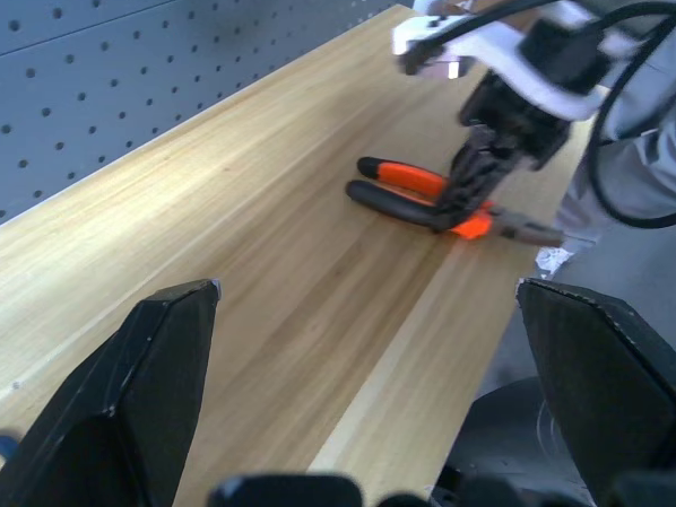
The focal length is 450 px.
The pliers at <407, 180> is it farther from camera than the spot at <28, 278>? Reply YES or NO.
YES
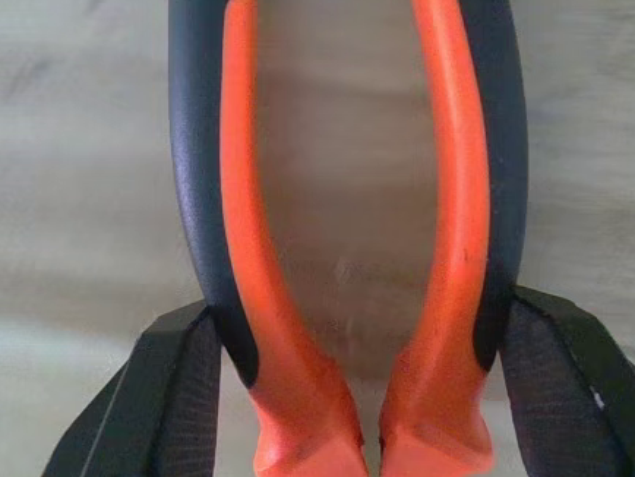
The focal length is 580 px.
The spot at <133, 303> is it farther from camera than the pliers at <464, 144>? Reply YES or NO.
YES
